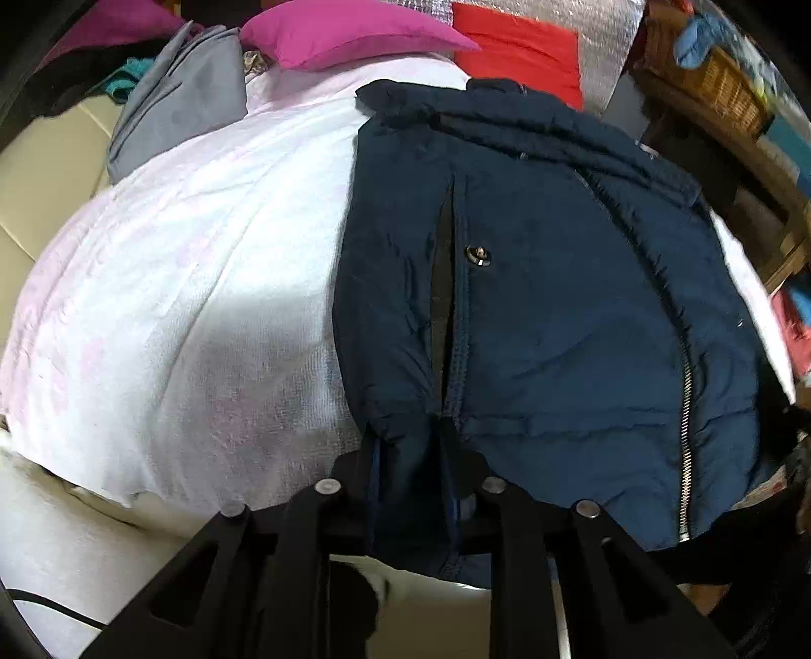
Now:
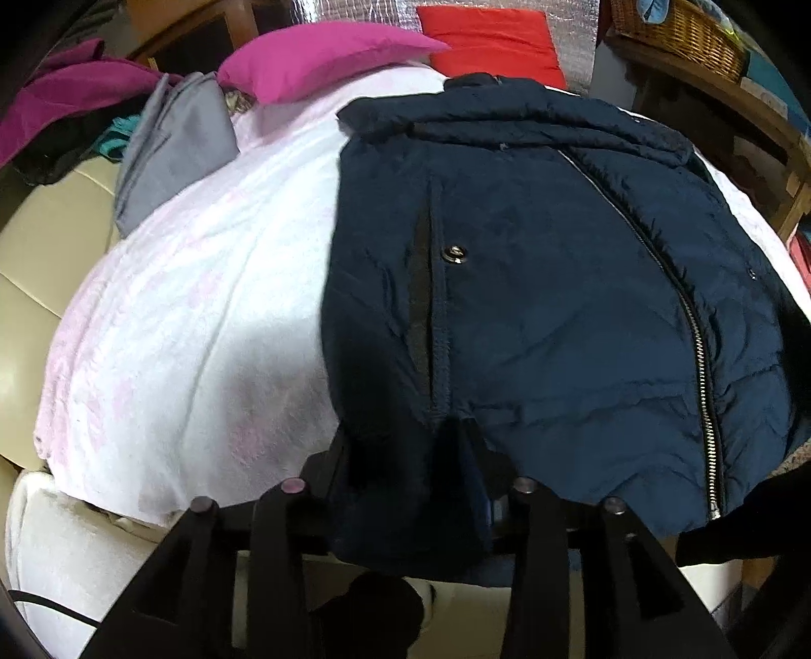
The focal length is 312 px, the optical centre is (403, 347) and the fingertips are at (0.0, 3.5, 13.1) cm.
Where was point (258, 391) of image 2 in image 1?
[248, 369]
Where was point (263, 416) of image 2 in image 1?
[251, 398]
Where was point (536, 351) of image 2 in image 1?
[550, 367]
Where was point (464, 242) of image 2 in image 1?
[487, 245]
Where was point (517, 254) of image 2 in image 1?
[537, 267]
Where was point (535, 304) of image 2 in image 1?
[551, 320]
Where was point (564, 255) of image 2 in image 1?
[578, 276]
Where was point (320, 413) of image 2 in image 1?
[317, 400]
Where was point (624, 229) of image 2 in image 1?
[631, 259]
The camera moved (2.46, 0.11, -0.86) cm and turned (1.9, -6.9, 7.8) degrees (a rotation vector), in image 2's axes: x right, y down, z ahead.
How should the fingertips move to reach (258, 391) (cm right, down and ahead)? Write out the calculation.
Match in image 1: (248, 369)
Lens distortion: small
Corrected for the turn = (248, 369) rotated by (-1.9, 6.9, -7.8) degrees = (297, 395)
Parallax in x = 297 - 258 = 39 px
Pixels from centre = 297 - 403 = -106 px
Depth = (focal length * move right - pixels from centre * move ahead) / parallax = (312 * 2.46 - (-106) * (-0.86)) / 39 = (767.52 - 91.16) / 39 = 676.36 / 39 = 17.3 cm
Right of the camera: about -8.7 cm
Down from the camera: about 2.7 cm
From the fingertips = (right, down, depth) - fingertips = (-8.7, 2.7, 17.3) - (0.0, 3.5, 13.1) = (-8.7, -0.8, 4.2) cm
If I closed now, would that point be between the fingertips? no
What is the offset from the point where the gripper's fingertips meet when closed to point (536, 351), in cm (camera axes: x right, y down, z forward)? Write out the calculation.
Match in image 1: (550, 367)
Lens distortion: small
Corrected for the turn = (550, 367) rotated by (-1.9, 6.9, -7.8) degrees = (601, 355)
Parallax in x = 601 - 536 = 65 px
Pixels from centre = 601 - 403 = 198 px
Depth = (focal length * move right - pixels from centre * move ahead) / parallax = (312 * 2.46 - 198 * (-0.86)) / 65 = (767.52 - (-170.28)) / 65 = 937.8 / 65 = 14.4 cm
Right of the camera: about 6.5 cm
Down from the camera: about 0.2 cm
From the fingertips = (right, down, depth) - fingertips = (6.5, 0.2, 14.4) - (0.0, 3.5, 13.1) = (6.5, -3.3, 1.3) cm
If I closed now, would that point be between the fingertips? no
